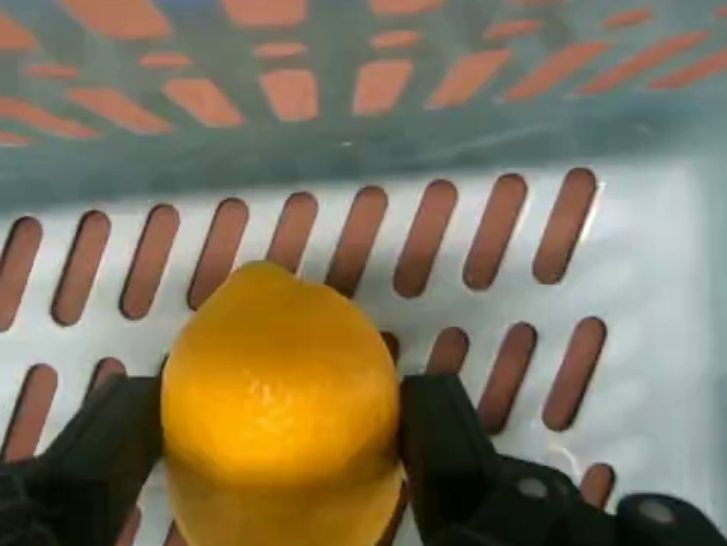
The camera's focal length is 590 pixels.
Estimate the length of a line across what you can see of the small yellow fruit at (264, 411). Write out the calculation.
Actual size ≈ 5.1 cm
Endpoints: (160, 411), (399, 411)
Size in the image = 399 − 160 = 239 px
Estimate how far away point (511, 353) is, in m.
0.184
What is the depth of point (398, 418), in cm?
12.6
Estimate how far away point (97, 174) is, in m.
0.183
